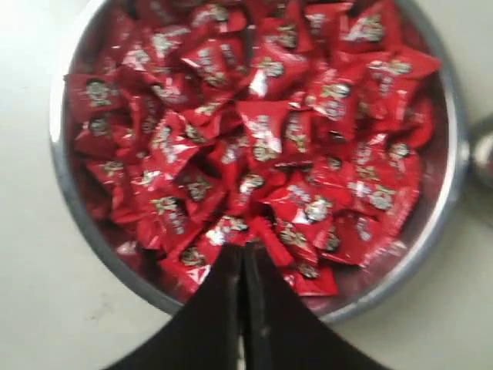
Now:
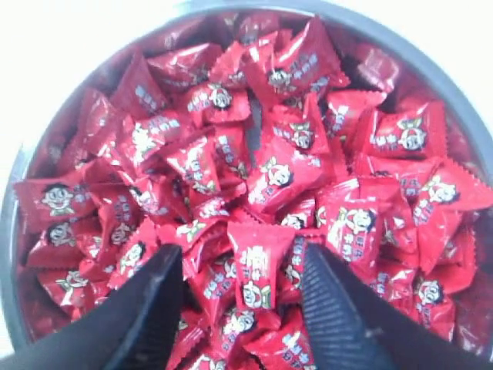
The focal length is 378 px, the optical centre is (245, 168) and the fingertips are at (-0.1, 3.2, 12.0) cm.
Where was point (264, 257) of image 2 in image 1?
[268, 122]
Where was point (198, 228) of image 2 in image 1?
[213, 106]
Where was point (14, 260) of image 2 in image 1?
[64, 142]
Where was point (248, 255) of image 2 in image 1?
[255, 122]
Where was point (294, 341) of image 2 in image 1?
[297, 187]
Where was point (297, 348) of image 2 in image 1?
[300, 191]
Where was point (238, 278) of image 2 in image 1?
[249, 144]
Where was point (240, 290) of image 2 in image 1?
[252, 151]
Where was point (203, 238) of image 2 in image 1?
[219, 112]
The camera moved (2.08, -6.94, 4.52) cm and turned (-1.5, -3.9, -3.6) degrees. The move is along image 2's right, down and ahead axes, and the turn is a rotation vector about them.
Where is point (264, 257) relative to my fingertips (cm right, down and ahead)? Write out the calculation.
In image 1: (268, 122)
Lens distortion: small
With the camera's turn undone = (268, 122) rotated by (1.5, 3.9, 3.6) degrees = (297, 114)
Shift in y = 114 − 257 = -143 px
Pixels from centre = 114 − 168 = -54 px
Depth = (focal length × move down − pixels from centre × move ahead) ÷ shift = (378 × (-6.94) − (-54) × 4.52) ÷ (-143) = (-2623.32 − (-244.08)) ÷ (-143) = -2379.24 ÷ (-143) = 16.6 cm
Right of the camera = (x − centre x) × depth ÷ focal length = (264 − 245) × 16.6 ÷ 378 = 0.8 cm
Down from the camera = (y − centre y) × depth ÷ focal length = (257 − 168) × 16.6 ÷ 378 = 3.9 cm
From the fingertips = (right, down, depth) − fingertips = (0.8, 3.9, 16.6) − (-0.1, 3.2, 12.0) = (0.9, 0.7, 4.6) cm
Between the fingers? no
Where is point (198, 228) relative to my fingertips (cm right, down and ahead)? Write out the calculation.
In image 1: (213, 106)
Lens distortion: small
With the camera's turn undone = (213, 106) rotated by (1.5, 3.9, 3.6) degrees = (243, 95)
Shift in y = 95 − 228 = -133 px
Pixels from centre = 95 − 168 = -73 px
Depth = (focal length × move down − pixels from centre × move ahead) ÷ shift = (378 × (-6.94) − (-73) × 4.52) ÷ (-133) = (-2623.32 − (-329.96)) ÷ (-133) = -2293.36 ÷ (-133) = 17.2 cm
Right of the camera = (x − centre x) × depth ÷ focal length = (198 − 245) × 17.2 ÷ 378 = -2.1 cm
Down from the camera = (y − centre y) × depth ÷ focal length = (228 − 168) × 17.2 ÷ 378 = 2.7 cm
From the fingertips = (right, down, depth) − fingertips = (-2.1, 2.7, 17.2) − (-0.1, 3.2, 12.0) = (-2.0, -0.5, 5.2) cm
Between the fingers? no
